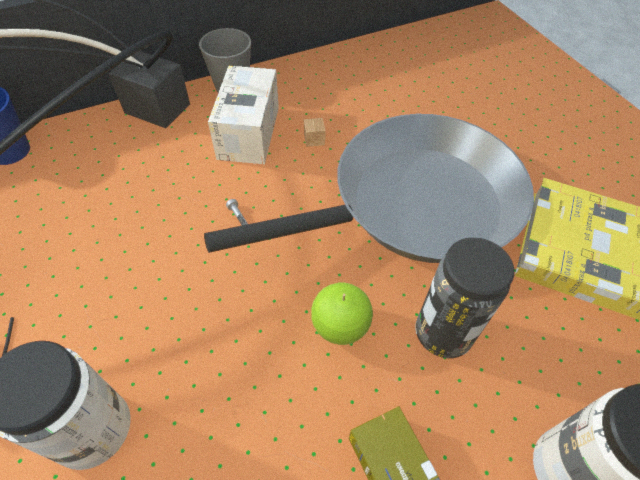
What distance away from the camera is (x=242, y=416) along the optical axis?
468 mm

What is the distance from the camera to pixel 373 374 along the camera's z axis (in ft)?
1.622

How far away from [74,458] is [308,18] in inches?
27.68

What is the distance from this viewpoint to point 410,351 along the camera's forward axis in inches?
20.06

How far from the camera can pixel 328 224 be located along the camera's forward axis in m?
0.556

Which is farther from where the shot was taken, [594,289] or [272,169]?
[272,169]

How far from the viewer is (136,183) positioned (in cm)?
64.0

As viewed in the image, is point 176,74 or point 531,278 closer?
point 531,278

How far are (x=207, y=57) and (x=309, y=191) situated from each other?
251mm

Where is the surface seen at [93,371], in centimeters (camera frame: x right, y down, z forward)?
(-18.6, 10.8, 39.5)

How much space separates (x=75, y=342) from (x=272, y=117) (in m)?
0.385

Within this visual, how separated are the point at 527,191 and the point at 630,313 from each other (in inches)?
6.94

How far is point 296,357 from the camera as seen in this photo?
0.504 m

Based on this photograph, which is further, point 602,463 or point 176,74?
point 176,74

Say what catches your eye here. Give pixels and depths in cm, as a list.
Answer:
- cup (225, 47): 73.9 cm

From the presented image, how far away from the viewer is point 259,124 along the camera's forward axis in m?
0.609

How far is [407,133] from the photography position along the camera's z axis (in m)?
0.670

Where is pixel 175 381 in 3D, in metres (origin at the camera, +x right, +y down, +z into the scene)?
(-0.146, 0.143, 0.487)
